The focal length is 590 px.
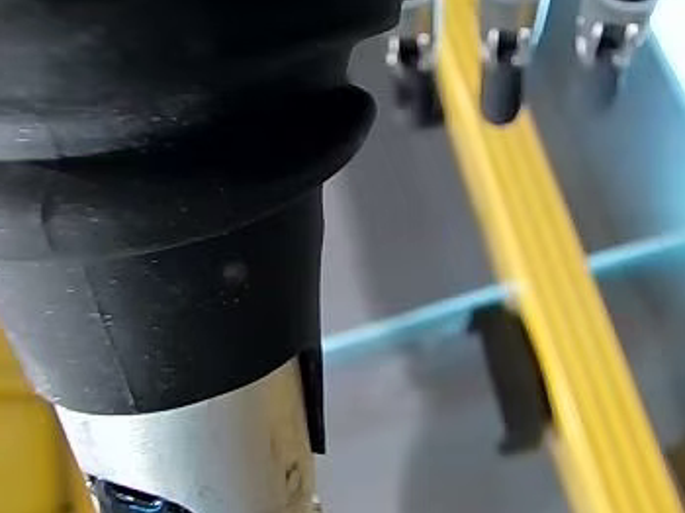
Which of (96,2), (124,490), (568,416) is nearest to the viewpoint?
(96,2)

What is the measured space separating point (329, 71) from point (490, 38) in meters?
0.110

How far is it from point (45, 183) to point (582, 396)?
46.5cm

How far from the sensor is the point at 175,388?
69mm

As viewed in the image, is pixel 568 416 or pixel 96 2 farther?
pixel 568 416

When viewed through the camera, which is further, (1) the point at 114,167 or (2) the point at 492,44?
(2) the point at 492,44

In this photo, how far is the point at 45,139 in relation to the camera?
5.4 cm

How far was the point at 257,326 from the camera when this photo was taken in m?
0.070

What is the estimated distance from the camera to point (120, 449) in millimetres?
74

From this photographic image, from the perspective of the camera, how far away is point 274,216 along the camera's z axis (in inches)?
2.55

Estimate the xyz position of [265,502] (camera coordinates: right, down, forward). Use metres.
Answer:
(-0.010, 0.031, 0.082)

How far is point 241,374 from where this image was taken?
0.071 m

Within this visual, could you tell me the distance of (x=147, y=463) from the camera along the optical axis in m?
0.074

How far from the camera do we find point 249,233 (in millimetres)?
64

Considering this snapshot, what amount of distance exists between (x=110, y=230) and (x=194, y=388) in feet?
0.074

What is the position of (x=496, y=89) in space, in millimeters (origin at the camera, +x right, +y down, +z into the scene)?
(46, -50, 169)

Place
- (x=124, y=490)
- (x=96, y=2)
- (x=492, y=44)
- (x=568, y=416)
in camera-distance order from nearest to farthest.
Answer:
(x=96, y=2) → (x=124, y=490) → (x=492, y=44) → (x=568, y=416)

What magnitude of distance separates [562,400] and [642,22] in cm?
37.8

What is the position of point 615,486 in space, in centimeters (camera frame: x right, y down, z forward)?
(20.4, 17.2, 43.5)

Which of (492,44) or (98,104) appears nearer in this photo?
(98,104)

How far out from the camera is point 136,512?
7.9cm

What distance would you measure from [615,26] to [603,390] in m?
0.377

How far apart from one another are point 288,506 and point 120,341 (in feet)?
0.117
